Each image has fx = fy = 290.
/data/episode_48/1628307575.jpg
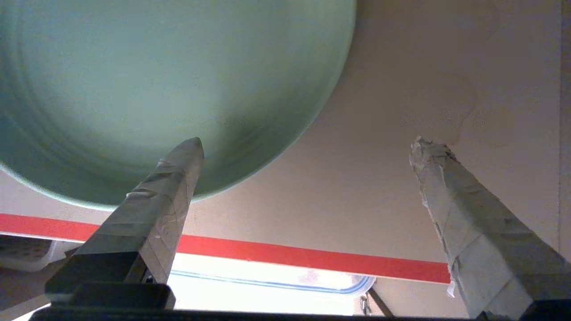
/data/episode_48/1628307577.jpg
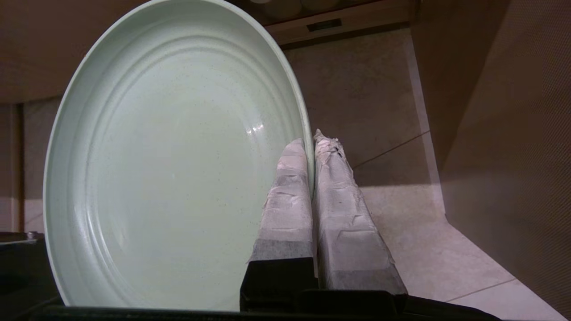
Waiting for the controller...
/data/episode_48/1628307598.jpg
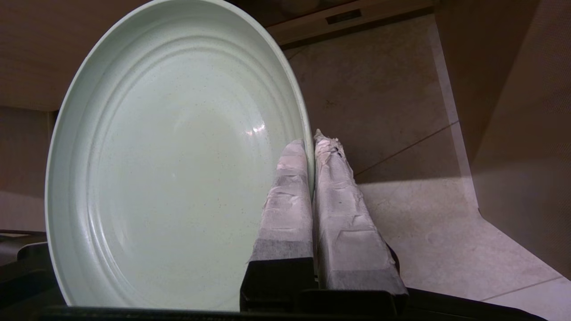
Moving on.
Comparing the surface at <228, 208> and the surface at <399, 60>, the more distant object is the surface at <399, 60>.
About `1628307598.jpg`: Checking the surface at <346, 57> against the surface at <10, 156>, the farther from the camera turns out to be the surface at <10, 156>.
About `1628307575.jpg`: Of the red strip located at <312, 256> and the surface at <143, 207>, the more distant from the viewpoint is the red strip located at <312, 256>.
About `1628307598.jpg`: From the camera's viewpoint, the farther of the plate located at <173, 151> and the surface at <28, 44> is the surface at <28, 44>.
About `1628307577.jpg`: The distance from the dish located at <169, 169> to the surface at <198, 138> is 3cm.
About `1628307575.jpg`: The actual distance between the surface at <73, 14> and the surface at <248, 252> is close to 17cm.
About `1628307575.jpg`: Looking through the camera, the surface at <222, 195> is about 15cm away.
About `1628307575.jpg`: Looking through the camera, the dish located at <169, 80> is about 16cm away.
